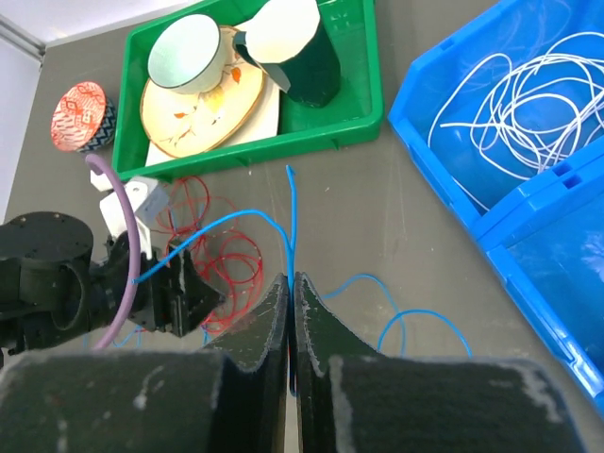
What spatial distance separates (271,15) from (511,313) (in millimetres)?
385

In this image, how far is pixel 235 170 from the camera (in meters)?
0.502

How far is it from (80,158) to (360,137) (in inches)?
19.49

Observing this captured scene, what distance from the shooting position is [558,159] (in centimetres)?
35.4

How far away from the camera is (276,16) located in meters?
0.385

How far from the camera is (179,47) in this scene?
1.641ft

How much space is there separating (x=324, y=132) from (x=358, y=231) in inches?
4.56

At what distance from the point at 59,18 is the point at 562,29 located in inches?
32.66

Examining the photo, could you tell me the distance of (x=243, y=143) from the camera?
1.402ft

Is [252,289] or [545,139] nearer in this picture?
[545,139]

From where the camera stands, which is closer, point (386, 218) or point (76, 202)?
point (386, 218)

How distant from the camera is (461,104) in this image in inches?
15.45

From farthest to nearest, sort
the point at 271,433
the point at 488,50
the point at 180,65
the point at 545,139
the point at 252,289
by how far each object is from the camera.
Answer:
the point at 180,65, the point at 252,289, the point at 545,139, the point at 488,50, the point at 271,433

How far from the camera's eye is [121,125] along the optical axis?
20.37 inches

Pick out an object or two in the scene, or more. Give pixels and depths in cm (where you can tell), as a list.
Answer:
- white cable [514, 104]
- blue cable [293, 203]
- blue bin [558, 264]: 33.9 cm
- table [415, 315]: 37.8 cm

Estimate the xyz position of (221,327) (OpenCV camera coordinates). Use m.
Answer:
(-0.100, 0.121, 0.458)

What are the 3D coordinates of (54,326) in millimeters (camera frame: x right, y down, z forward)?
(-196, 76, 289)

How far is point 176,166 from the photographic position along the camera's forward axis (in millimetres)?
460
